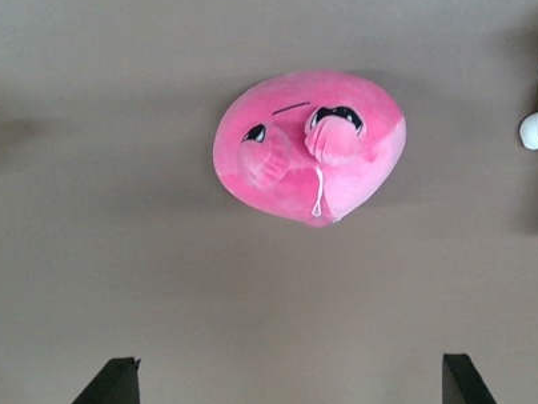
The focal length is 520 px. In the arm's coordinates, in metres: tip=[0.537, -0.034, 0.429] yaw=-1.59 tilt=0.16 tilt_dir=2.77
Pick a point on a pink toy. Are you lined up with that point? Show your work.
Pink toy: at (305, 147)
Going straight down, the gripper lands at: (326, 166)
Error right in the picture ≈ -0.019 m
Error up in the picture ≈ 0.010 m
Picture right, in the arm's axes = (cos(yaw), sin(yaw)) = (cos(-1.59), sin(-1.59)) = (-0.019, -1.000)
Picture up, in the arm's axes = (-sin(yaw), cos(yaw)) = (1.000, -0.019)
Move = error right * picture right + error up * picture up = -0.019 * (-0.019, -1.000) + 0.010 * (1.000, -0.019) = (0.010, 0.019) m
Goal = tip + move = (0.537, -0.034) + (0.010, 0.019) = (0.547, -0.015) m
Length of the move = sqrt(0.010^2 + 0.019^2) = 0.021 m
Lined up (within 0.02 m)? 0.021 >= 0.02, so no
